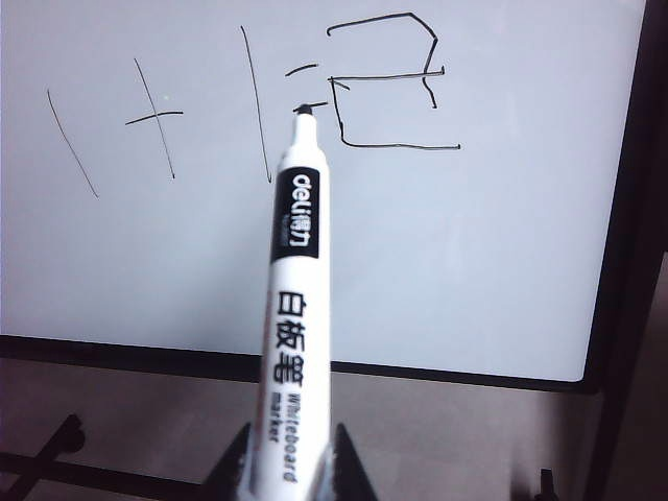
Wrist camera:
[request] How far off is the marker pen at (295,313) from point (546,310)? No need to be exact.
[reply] 388 mm
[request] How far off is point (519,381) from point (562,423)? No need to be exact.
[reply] 884 mm
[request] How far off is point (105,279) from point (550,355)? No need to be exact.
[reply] 490 mm
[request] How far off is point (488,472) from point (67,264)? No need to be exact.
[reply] 1042 mm
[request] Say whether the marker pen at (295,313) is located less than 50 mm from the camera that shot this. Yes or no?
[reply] No
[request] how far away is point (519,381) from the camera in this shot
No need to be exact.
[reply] 492 mm
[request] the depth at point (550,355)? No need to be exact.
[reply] 463 mm
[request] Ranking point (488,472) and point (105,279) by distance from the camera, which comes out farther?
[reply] Point (488,472)
